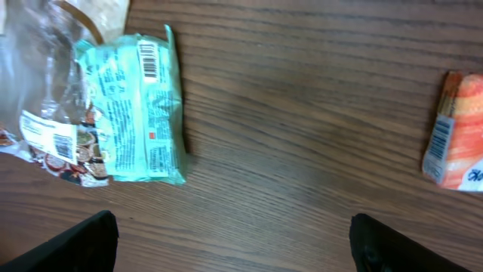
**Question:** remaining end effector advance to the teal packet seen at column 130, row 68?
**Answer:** 0.112 m

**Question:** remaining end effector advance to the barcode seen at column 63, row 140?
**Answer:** 0.111 m

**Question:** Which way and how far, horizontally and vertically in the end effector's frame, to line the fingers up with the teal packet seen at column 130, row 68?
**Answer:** 0.082 m to the left / 0.041 m up

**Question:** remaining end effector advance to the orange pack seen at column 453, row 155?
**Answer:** 0.062 m

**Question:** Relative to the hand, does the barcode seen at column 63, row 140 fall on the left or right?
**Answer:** left

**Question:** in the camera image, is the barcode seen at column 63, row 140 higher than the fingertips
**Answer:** yes

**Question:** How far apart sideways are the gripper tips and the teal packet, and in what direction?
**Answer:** 0.082 m to the left

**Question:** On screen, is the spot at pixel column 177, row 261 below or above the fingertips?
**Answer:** below

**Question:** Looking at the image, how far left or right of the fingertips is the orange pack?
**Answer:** 0.134 m to the right

